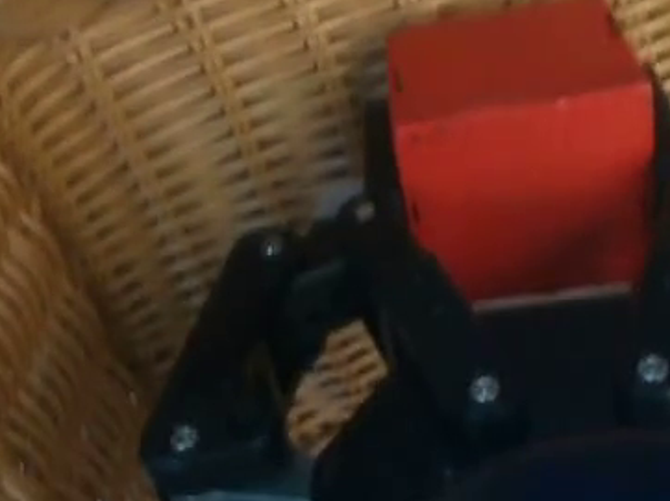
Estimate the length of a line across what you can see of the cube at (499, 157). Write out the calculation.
Physical span ≈ 4.5 cm
Edges: (398, 173), (656, 134)
Apparent span = sqrt((656 - 398)^2 + (173 - 134)^2) = 261 px
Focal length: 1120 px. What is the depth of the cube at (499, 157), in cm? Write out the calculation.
Depth = focal length * physical span / apparent span = 1120 * 4.5 / 261 = 19.3 cm
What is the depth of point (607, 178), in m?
0.200
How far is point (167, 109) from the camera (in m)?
0.265
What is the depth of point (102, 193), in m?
0.274
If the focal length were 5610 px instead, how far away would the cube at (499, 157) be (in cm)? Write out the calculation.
Depth = focal length * physical span / apparent span = 5610 * 4.5 / 261 = 96.7 cm
